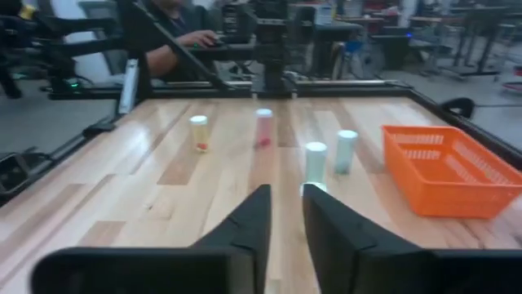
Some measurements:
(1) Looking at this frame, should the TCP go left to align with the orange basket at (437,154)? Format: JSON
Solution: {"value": false}
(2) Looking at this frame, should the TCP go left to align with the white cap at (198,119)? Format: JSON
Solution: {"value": true}
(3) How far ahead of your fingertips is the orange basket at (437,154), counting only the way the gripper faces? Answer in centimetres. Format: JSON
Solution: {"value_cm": 28.1}
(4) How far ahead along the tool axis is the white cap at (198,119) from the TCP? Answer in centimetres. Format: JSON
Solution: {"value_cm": 32.5}
